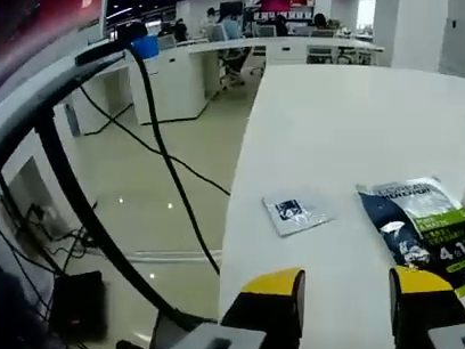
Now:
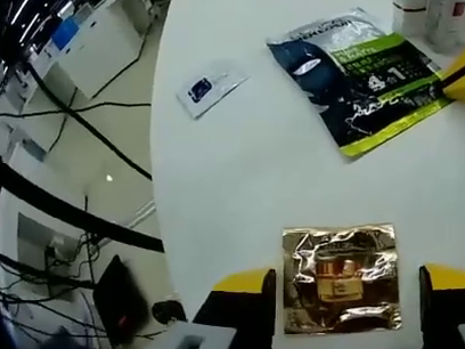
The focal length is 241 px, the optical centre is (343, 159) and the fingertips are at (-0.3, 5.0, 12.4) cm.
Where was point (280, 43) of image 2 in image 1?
[370, 195]
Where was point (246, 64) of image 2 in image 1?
[336, 203]
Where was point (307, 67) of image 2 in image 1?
[392, 227]
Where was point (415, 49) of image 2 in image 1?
out of view
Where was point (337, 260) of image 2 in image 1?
out of view
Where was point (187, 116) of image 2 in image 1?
[273, 230]
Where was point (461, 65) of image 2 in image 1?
out of view
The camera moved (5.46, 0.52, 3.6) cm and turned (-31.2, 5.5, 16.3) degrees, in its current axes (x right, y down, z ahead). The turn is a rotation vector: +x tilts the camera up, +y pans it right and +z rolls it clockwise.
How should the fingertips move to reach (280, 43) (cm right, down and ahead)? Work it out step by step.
Same point in image 1: (370, 195)
Lens distortion: too large to triangulate
Depth by eye ≈ 20.9 cm
Right of the camera ≈ -6.0 cm
Down from the camera ≈ -11.2 cm
Offset = (right, down, depth) - fingertips = (-6.0, -11.2, 20.9) - (-0.3, 5.0, 12.4) = (-5.7, -16.2, 8.5) cm
Would closing now pinch that exact spot? no
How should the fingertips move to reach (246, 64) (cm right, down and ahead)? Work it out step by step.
Same point in image 1: (336, 203)
Lens distortion: too large to triangulate
Depth by eye ≈ 20.1 cm
Right of the camera ≈ -9.1 cm
Down from the camera ≈ -8.9 cm
Offset = (right, down, depth) - fingertips = (-9.1, -8.9, 20.1) - (-0.3, 5.0, 12.4) = (-8.8, -13.9, 7.7) cm
Would closing now pinch that exact spot? no
